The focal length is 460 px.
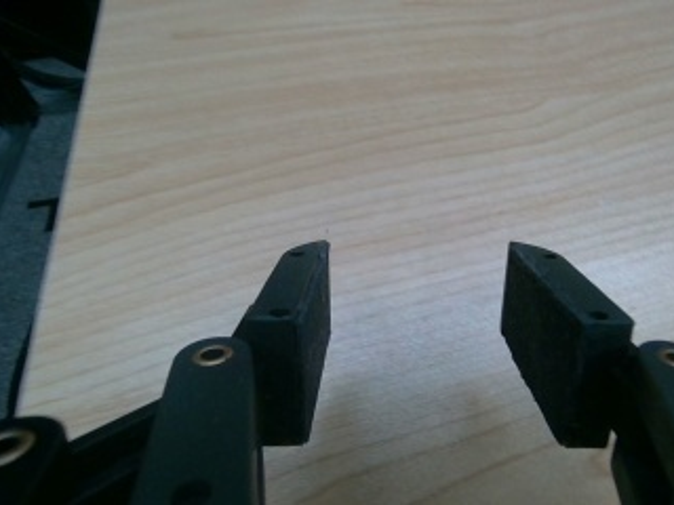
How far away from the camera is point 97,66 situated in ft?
0.73

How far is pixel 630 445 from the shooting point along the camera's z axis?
0.205 ft

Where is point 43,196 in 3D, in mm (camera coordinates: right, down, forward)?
(-688, -132, 1132)

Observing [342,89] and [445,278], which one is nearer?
[445,278]

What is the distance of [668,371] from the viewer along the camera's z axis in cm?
5.9

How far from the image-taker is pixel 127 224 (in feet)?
0.54

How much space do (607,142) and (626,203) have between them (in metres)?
0.03

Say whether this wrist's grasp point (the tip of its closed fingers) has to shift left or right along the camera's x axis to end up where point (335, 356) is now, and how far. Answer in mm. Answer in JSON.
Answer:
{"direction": "left", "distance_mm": 19}

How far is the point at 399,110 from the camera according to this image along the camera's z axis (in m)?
0.19

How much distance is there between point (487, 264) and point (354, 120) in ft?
0.27

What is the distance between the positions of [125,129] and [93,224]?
49 millimetres

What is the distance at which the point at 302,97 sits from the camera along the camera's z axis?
0.20 meters

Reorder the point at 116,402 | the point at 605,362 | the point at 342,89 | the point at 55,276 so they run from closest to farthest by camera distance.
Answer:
the point at 605,362, the point at 116,402, the point at 55,276, the point at 342,89

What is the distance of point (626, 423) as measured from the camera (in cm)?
6.5

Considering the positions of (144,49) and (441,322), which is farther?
(144,49)

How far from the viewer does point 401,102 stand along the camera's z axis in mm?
191

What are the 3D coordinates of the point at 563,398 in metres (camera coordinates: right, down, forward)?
(0.038, 0.025, 0.074)

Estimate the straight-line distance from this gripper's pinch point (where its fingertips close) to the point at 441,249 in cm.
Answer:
3.9

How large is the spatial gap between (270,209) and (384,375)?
0.07 metres

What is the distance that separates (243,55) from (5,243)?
109.5cm

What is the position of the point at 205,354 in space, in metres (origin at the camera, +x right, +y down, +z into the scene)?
(-0.019, 0.015, 0.070)

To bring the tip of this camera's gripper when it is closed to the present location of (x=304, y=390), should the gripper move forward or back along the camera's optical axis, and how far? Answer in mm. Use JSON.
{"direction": "back", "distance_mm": 35}

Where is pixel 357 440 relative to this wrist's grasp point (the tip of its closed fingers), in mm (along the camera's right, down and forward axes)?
(-14, 41, 4)

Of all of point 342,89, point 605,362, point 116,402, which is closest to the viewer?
point 605,362

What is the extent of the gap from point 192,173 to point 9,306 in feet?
3.31

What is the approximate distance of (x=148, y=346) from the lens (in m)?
0.14
